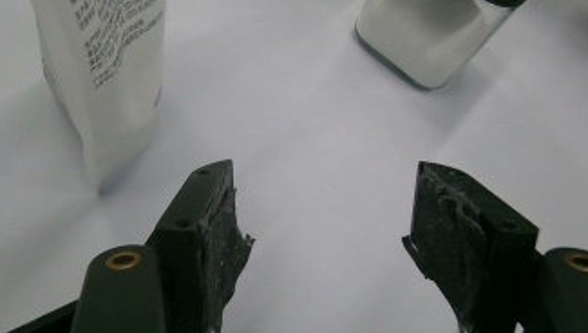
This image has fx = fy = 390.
What is the depth value of pixel (341,256)? Round it.
Answer: That's 17 centimetres.
Estimate how far from the lens pixel (67,0) is. Round it.
Answer: That's 10 centimetres.
Pixel (102,210): more than 7 centimetres from the lens or not? (yes/no)
Answer: yes
From this vantage point, how far off is pixel (29,93)? Round it.
Answer: 17 centimetres from the camera.
Between pixel (69,172) and pixel (165,133), which is nearer the lens?
Answer: It's pixel (69,172).
I'd like the distance from the camera to pixel (156,122). Round it.
Answer: Pixel (156,122) sits about 18 centimetres away.
How far would I have to move to get from pixel (102,210) to pixel (156,122) in a straight line? Round it.
Answer: Looks like 5 centimetres.
